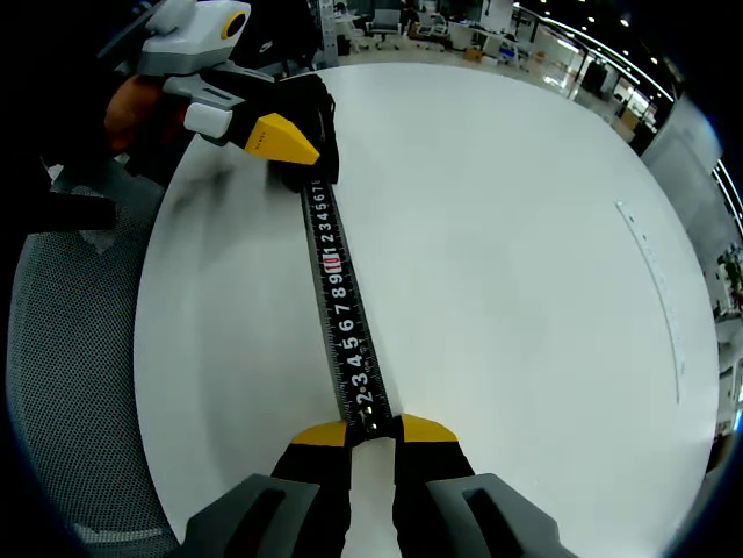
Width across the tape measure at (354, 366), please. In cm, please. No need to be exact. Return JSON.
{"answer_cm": 2}
